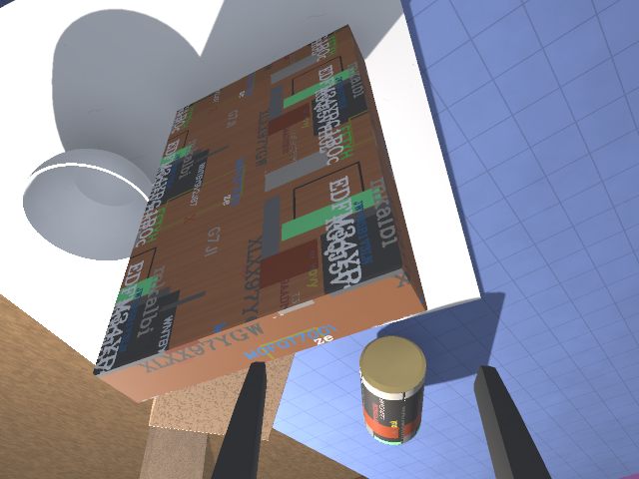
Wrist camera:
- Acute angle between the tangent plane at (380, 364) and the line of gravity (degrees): 0 deg
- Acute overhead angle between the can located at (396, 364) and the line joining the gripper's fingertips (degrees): 84 deg
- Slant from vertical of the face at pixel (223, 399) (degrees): 60 deg
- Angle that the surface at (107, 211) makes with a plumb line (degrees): 46 deg
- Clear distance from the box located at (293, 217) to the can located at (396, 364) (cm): 27 centimeters
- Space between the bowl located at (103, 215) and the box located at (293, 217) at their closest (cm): 3 centimeters
